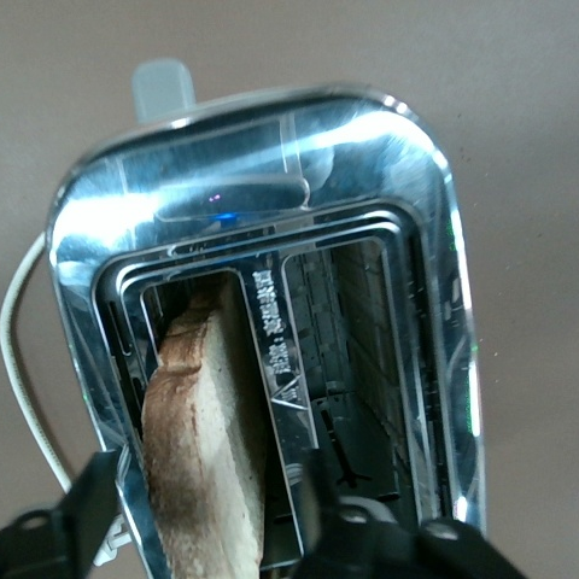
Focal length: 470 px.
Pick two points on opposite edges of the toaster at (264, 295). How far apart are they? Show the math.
Physical size ~ 14.7 cm
Edge pixels: (227, 99), (300, 480)
Size in pixels = sqrt((300 - 227)**2 + (480 - 99)**2) = 388 px
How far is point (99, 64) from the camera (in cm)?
31.2
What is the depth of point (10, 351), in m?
0.36
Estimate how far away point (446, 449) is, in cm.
18.7
